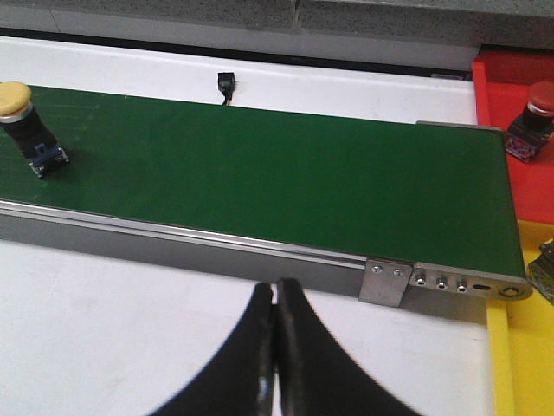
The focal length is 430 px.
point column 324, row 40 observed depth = 0.54 m
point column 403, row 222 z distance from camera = 0.33 m
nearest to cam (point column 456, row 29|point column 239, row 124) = point column 239, row 124
